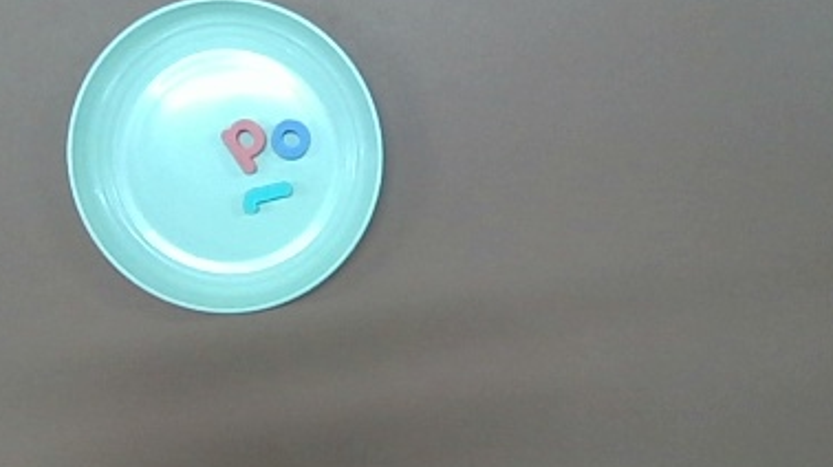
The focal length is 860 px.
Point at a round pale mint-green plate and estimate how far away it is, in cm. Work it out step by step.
Position in the image: (221, 239)
Endpoints: (67, 154), (382, 154)
Apparent span = 382 - 67 = 315 px
Actual span ≈ 19.8 cm
Depth = focal length × actual span / apparent span = 860 × 19.8 / 315 = 54.1 cm
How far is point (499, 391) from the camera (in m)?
0.587
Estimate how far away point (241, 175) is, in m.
0.554
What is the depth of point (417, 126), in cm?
55.8
